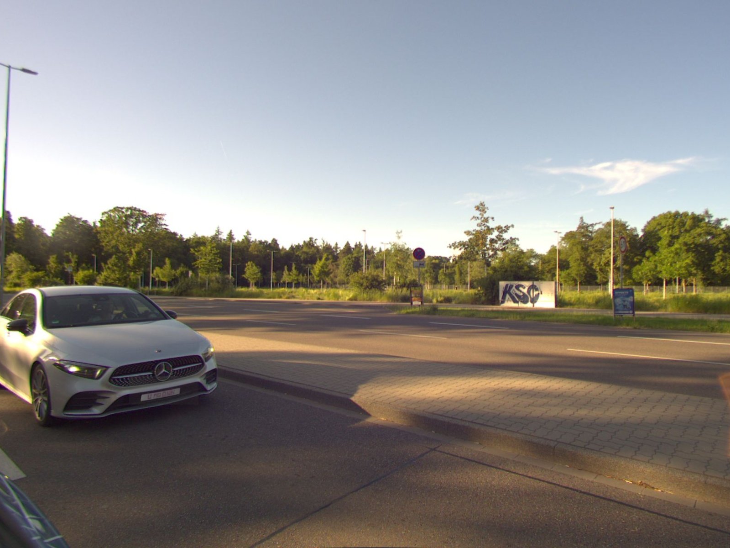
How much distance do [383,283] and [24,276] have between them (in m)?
73.0

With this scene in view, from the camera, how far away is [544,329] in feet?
44.8

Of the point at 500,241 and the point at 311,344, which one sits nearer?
the point at 311,344

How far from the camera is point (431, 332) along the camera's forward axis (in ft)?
42.7

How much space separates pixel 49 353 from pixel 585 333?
12405 millimetres

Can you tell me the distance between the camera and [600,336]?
11766mm

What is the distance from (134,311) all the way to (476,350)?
245 inches

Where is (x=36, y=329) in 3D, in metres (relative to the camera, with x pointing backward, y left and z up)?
(-5.57, 3.93, -0.64)

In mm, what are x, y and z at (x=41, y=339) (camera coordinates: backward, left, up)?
(-5293, 3677, -725)

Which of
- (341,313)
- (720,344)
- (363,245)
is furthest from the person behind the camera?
(363,245)

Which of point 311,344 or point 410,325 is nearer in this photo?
point 311,344

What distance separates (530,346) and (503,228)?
762 inches

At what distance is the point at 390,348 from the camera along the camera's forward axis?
9.64 m

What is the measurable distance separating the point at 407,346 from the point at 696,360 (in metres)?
5.36

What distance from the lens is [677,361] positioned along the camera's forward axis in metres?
7.85

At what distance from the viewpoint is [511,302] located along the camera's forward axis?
84.4ft

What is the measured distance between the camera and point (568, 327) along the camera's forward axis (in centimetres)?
1489

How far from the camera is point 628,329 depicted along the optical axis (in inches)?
564

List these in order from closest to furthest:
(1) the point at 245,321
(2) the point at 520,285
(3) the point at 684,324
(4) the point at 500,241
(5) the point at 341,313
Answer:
(3) the point at 684,324, (1) the point at 245,321, (5) the point at 341,313, (2) the point at 520,285, (4) the point at 500,241

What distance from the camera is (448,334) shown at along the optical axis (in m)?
12.6

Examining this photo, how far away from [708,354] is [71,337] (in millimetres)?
10582

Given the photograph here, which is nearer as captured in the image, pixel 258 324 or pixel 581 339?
pixel 581 339

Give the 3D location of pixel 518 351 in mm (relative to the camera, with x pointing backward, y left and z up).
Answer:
(-9131, -3108, -1529)
